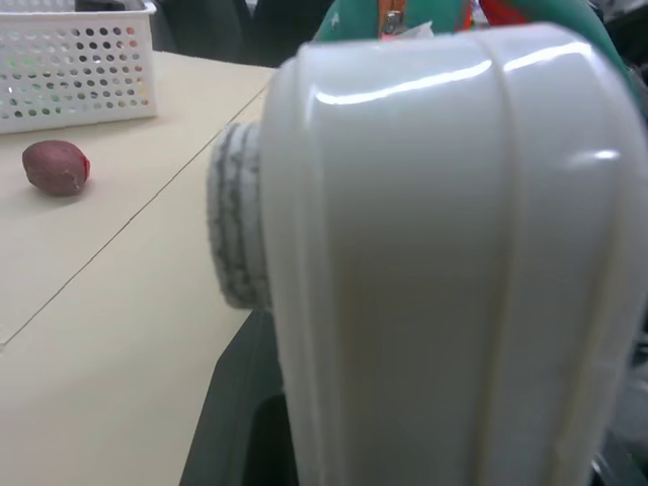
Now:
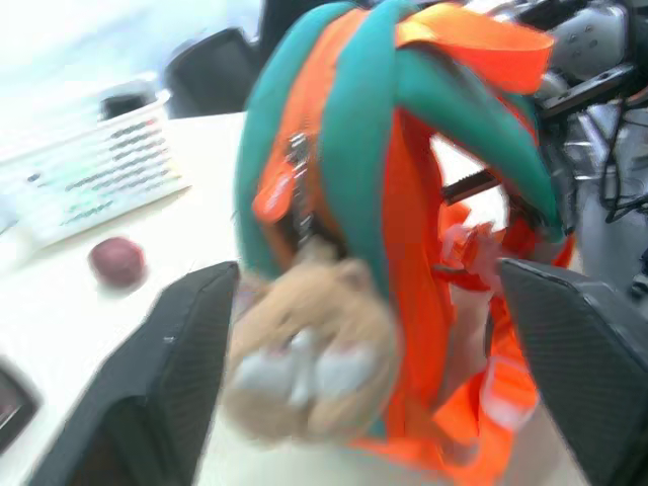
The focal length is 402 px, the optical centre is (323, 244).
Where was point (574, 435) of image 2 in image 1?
on the gripper
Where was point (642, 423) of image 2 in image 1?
on the gripper
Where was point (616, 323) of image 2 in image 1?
on the gripper
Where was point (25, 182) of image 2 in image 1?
out of view
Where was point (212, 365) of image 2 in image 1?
on the gripper
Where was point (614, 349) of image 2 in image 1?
on the gripper
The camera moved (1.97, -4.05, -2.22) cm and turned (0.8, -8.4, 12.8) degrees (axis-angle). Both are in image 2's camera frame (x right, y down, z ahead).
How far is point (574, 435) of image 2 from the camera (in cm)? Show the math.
In image 1: it moves with the camera, so can't triangulate
Estimated depth ≈ 7.3 cm
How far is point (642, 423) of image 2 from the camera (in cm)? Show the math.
In image 1: it moves with the camera, so can't triangulate
Estimated depth ≈ 5.9 cm
